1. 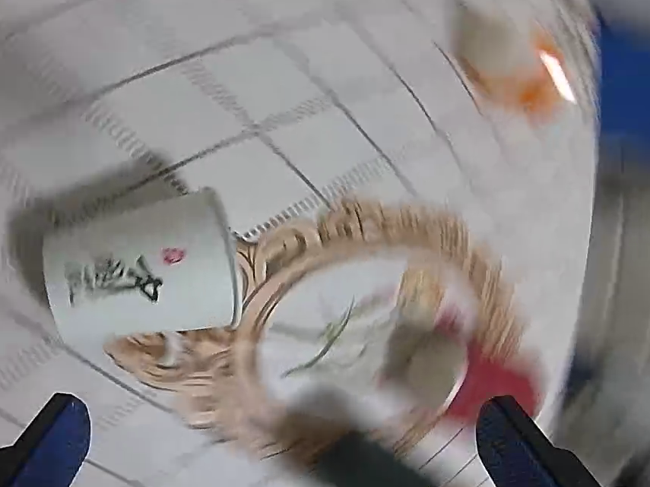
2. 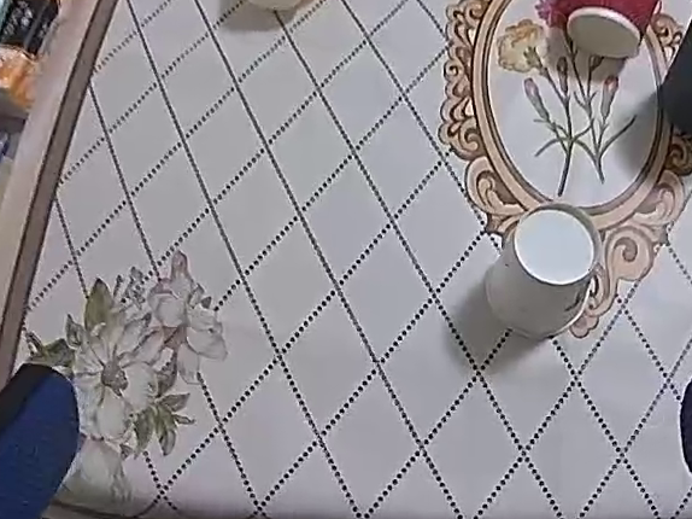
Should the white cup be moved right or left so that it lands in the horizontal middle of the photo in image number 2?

Left

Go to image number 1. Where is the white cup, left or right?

Left

